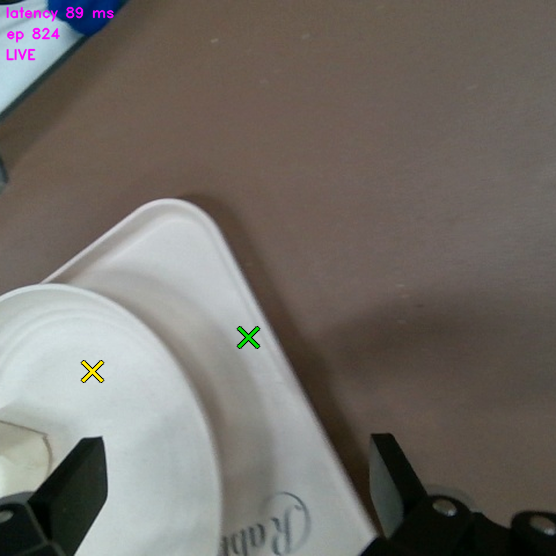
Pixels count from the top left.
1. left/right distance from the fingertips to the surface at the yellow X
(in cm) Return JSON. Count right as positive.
{"right_cm": -8.8}
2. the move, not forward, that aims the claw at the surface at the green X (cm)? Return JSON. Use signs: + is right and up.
{"right_cm": 0.2, "up_cm": 2.4}
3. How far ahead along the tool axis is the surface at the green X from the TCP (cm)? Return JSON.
{"answer_cm": 6.1}
